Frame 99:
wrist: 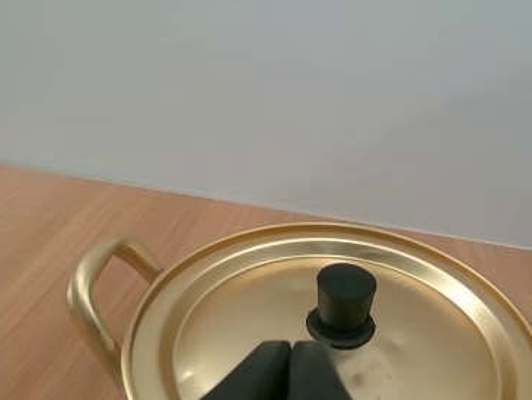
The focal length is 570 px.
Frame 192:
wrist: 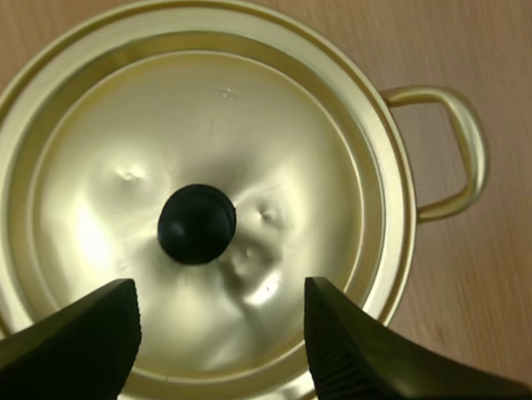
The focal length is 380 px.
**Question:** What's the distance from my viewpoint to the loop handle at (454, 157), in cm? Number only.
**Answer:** 23.4

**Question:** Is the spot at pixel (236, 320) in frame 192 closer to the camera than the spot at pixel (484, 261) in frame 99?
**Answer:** yes

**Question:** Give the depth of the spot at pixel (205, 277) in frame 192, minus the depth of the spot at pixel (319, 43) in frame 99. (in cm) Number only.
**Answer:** -22.8

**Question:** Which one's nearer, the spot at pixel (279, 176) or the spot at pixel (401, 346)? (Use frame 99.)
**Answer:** spot at pixel (401, 346)

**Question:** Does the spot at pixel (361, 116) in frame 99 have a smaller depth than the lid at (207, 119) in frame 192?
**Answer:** no

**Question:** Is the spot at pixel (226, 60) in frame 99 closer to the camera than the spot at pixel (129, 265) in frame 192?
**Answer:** no

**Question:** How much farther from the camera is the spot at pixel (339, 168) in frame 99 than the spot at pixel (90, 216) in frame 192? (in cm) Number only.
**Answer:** 27.3

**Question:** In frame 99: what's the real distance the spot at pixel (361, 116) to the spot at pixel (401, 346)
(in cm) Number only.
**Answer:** 21.5

